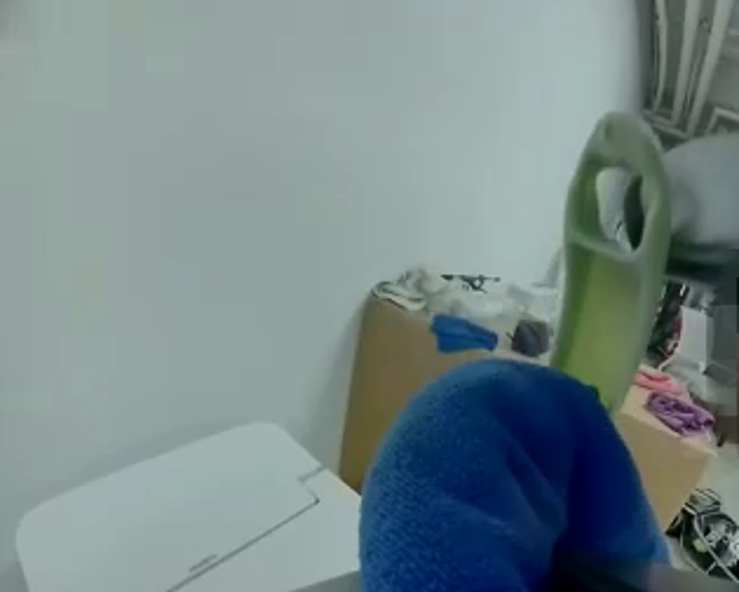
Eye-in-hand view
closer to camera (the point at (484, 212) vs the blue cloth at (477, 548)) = blue cloth at (477, 548)
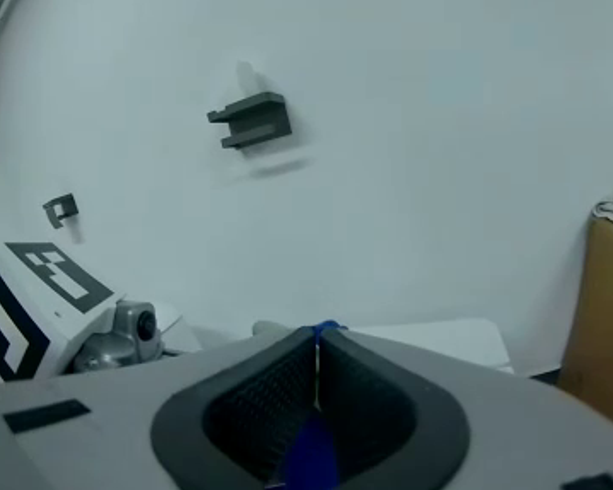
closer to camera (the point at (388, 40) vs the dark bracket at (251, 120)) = point at (388, 40)
